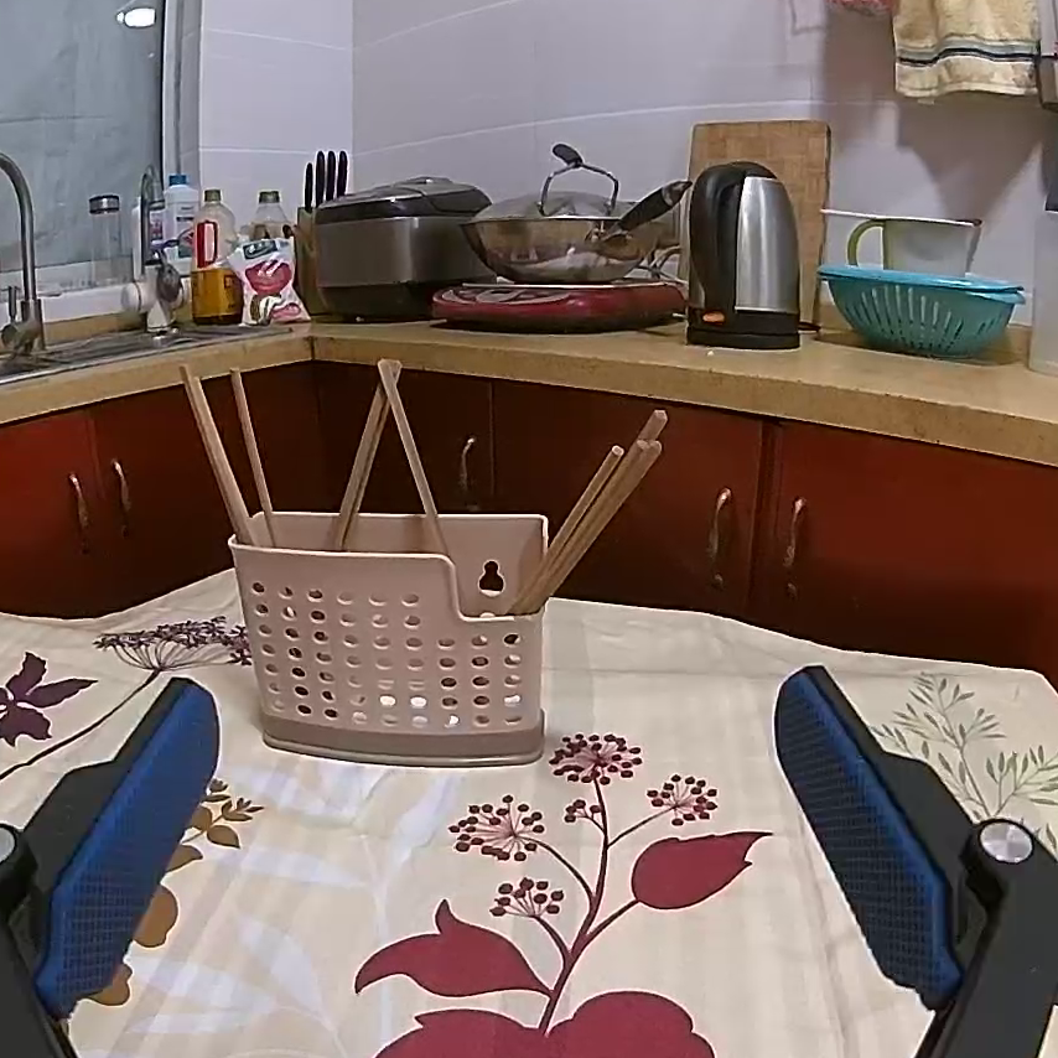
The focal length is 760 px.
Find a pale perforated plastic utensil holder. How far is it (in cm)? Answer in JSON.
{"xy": [382, 649], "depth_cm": 43.2}
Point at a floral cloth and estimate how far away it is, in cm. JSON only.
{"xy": [582, 1001], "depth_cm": 28.1}
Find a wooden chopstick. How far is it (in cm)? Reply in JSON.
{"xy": [217, 447], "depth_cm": 43.8}
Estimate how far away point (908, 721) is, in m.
0.461
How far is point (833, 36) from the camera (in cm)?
101.7
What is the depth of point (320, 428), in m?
1.184
